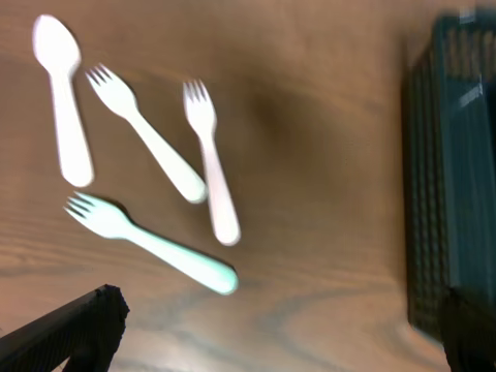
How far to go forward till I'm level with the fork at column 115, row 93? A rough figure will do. 24 cm forward.
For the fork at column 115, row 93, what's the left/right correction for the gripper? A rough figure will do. Should be 15 cm left.
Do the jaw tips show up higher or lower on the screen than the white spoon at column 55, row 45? The jaw tips are lower in the photo.
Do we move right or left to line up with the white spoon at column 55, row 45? Left.
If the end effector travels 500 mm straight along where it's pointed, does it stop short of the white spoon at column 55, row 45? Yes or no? No.
